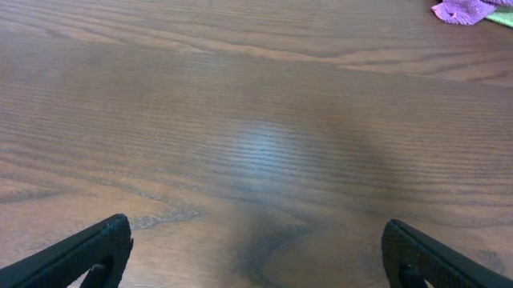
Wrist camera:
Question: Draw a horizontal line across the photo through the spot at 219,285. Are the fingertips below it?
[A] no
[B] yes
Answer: [A]

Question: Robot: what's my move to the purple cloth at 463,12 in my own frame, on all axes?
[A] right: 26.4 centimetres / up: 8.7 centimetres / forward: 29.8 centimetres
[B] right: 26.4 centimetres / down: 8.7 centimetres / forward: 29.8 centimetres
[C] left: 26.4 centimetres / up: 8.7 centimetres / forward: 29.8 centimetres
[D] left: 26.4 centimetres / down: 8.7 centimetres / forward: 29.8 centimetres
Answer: [A]

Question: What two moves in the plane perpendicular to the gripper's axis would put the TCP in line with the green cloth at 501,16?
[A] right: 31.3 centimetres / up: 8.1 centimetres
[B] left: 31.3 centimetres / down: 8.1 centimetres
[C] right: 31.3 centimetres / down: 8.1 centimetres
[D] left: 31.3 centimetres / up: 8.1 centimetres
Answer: [A]

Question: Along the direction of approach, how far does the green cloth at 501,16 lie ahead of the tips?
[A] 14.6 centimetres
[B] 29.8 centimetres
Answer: [B]

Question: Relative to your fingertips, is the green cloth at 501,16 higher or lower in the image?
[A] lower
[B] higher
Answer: [B]

